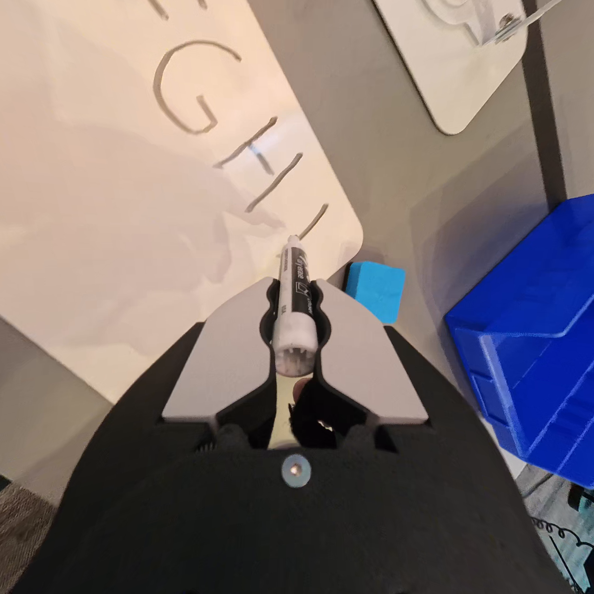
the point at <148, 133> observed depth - 15.2cm
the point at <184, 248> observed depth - 16.9cm
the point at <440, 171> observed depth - 25.1cm
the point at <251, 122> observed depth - 17.5cm
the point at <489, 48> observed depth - 24.9cm
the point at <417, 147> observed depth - 23.6cm
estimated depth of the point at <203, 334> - 8.8cm
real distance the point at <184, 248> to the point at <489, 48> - 35.3cm
